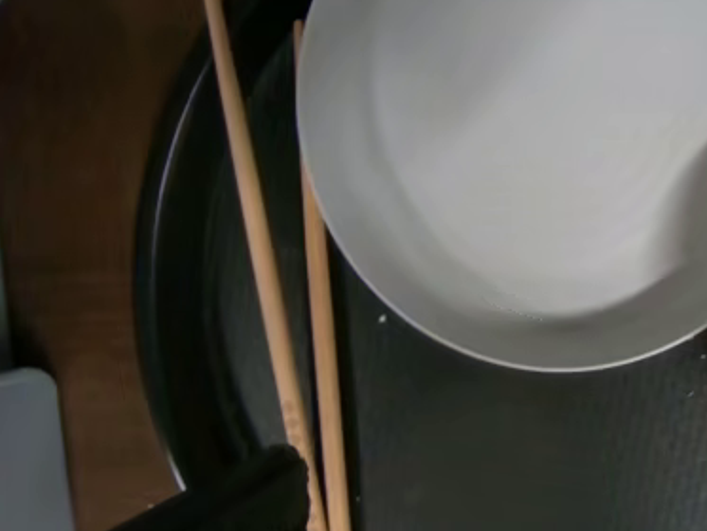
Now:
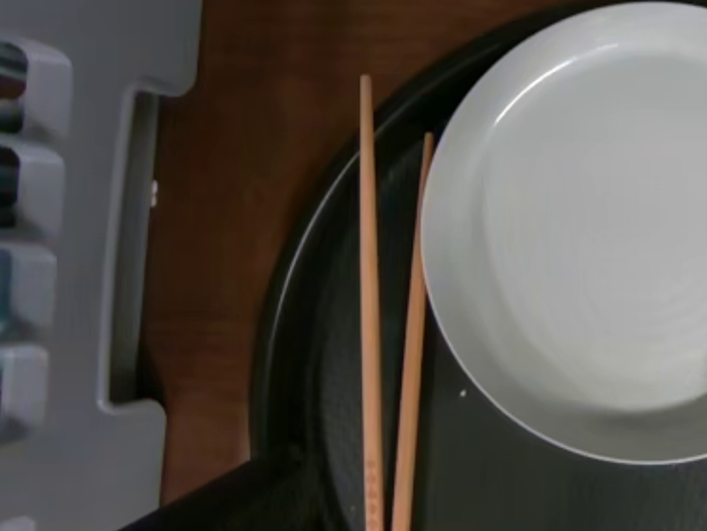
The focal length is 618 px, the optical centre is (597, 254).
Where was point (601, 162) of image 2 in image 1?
[503, 33]
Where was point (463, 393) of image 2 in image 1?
[382, 319]
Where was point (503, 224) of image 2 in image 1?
[399, 120]
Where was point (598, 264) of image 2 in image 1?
[513, 154]
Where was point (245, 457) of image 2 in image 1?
[154, 419]
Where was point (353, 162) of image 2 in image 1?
[207, 68]
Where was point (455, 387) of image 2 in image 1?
[373, 315]
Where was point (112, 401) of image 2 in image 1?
out of view
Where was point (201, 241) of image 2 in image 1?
[56, 183]
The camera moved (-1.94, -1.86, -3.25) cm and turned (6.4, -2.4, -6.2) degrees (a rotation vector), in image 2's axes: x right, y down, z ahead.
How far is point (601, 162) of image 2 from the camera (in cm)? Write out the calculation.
Match in image 1: (503, 33)
Lens distortion: small
Without the rotation = (503, 33) rotated by (-6.4, 2.4, 6.2) degrees = (552, 102)
Shift in y = 102 - 162 = -60 px
Pixels from centre = 102 - 254 = -152 px
Depth = (focal length * move down - pixels from centre * move ahead) / shift = (618 * (-1.86) - (-152) * (-3.25)) / (-60) = (-1149.48 - 494) / (-60) = -1643.48 / (-60) = 27.4 cm
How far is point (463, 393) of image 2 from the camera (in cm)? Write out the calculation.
Match in image 1: (382, 319)
Lens distortion: small
Without the rotation = (382, 319) rotated by (-6.4, 2.4, 6.2) degrees = (398, 366)
Shift in x = 398 - 463 = -65 px
Pixels from centre = 398 - 597 = -199 px
Depth = (focal length * move right - pixels from centre * move ahead) / shift = (618 * (-1.94) - (-199) * (-3.25)) / (-65) = (-1198.92 - 646.75) / (-65) = -1845.67 / (-65) = 28.4 cm
